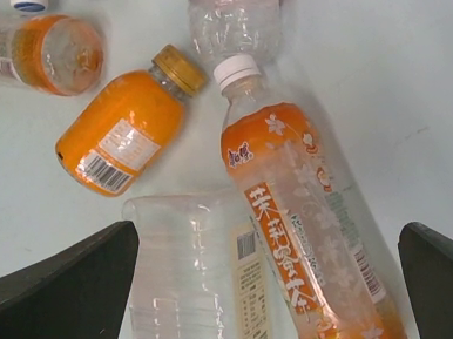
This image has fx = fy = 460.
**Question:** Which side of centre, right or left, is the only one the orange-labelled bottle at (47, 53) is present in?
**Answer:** Left.

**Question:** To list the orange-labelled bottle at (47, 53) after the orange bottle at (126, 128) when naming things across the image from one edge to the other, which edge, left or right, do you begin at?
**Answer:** Right.

